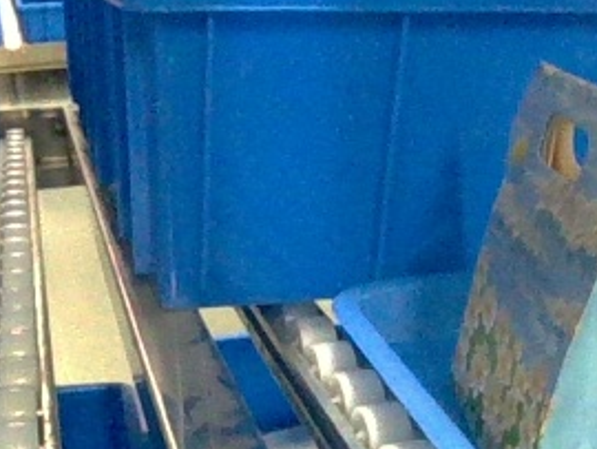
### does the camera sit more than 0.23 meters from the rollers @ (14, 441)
yes

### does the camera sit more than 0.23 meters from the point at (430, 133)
yes

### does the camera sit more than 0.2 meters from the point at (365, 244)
yes

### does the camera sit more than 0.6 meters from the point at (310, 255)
no

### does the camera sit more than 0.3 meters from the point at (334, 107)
yes

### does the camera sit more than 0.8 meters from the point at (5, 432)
no

